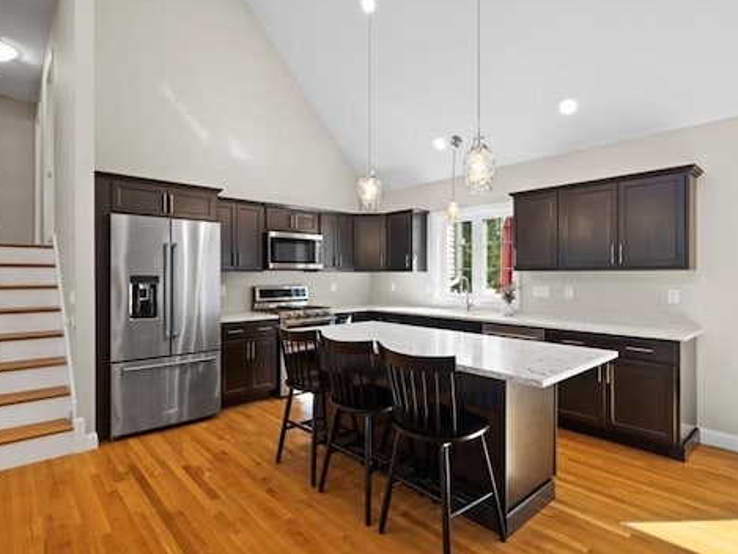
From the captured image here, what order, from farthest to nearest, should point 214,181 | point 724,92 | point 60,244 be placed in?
point 214,181 > point 60,244 > point 724,92

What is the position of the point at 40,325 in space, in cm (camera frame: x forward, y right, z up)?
(373, -305, -44)

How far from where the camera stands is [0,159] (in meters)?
6.39

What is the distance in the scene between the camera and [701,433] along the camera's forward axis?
12.2ft

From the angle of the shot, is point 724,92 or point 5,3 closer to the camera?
point 724,92

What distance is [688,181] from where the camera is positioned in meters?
3.53

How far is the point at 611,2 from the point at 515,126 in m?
1.39

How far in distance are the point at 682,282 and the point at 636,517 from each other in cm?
216

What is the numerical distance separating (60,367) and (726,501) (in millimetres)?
4911

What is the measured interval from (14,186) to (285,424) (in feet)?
22.0

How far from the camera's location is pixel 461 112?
477 centimetres

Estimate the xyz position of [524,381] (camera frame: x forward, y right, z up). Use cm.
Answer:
(193, 68, -46)

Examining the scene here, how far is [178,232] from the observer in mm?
3809

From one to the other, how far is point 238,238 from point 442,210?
2.71 metres

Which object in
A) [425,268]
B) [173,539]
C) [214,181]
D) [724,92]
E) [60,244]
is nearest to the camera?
[173,539]

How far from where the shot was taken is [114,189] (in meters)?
3.54

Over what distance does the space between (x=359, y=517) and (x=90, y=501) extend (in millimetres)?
1658

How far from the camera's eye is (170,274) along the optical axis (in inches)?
148

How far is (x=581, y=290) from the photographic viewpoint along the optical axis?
14.5 feet

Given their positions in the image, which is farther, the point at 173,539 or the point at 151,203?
the point at 151,203

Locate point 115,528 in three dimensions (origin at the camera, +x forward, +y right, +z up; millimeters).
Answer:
(2255, -1402, -1382)

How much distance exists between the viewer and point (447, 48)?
4248mm
